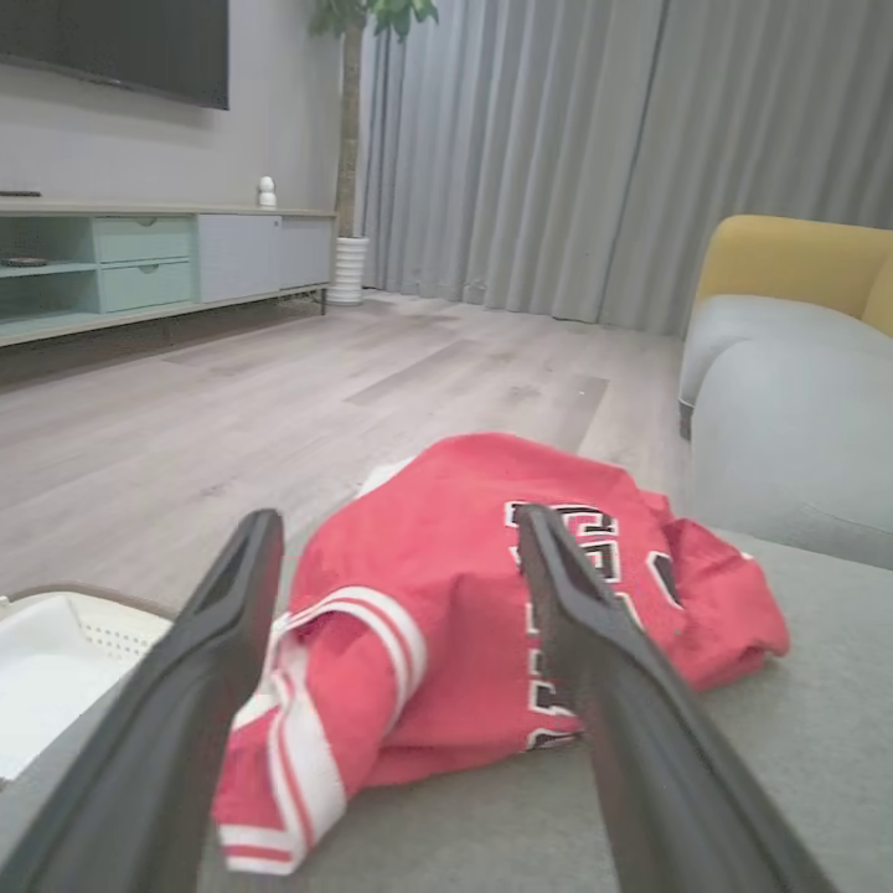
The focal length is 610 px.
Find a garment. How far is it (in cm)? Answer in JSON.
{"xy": [404, 696], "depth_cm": 23.0}
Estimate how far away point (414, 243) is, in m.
3.993
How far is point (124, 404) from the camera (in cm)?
170.4
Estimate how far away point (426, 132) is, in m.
3.737
